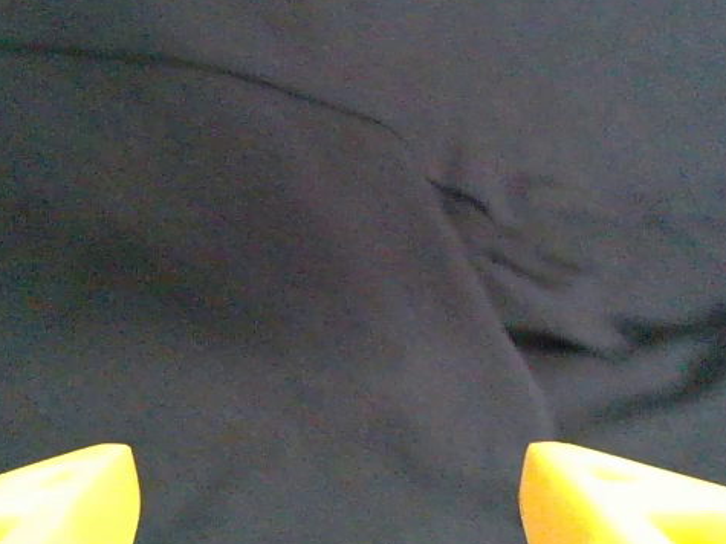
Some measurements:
straight-line distance the spot at [413, 405] to the cloth seen at [304, 187]: 74 mm
nearer to lens (the spot at [550, 61] / the cloth seen at [304, 187]): The cloth seen at [304, 187]
distance from camera to the spot at [335, 385]: 171 mm
closest between the spot at [485, 369] and the spot at [716, 310]: The spot at [485, 369]
the spot at [578, 349] observed depth: 208 mm
the spot at [474, 19] distance from lens: 176 mm
the spot at [413, 405] range from camera: 183 mm
